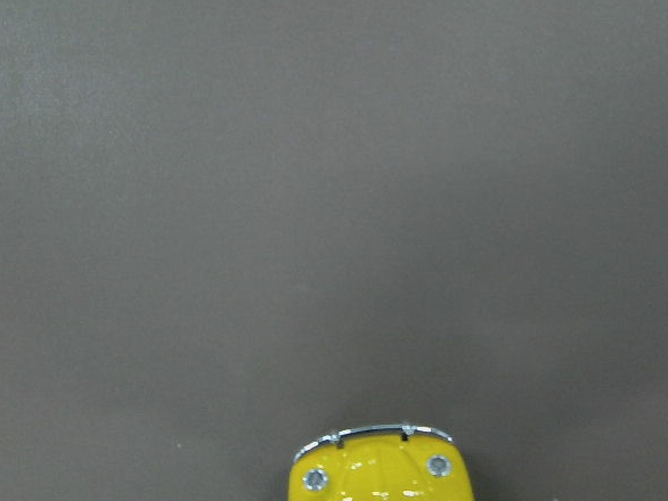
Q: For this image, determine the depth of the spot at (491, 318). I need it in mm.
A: Roughly 172 mm.
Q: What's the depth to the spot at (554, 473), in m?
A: Looks like 0.166 m.
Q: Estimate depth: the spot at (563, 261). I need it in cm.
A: 17.4 cm from the camera.
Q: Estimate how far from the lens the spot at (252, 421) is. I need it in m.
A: The camera is 0.168 m from the spot at (252, 421).
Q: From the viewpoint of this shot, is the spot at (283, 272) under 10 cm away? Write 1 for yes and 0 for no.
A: 0
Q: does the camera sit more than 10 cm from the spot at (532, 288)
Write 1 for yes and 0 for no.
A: 1
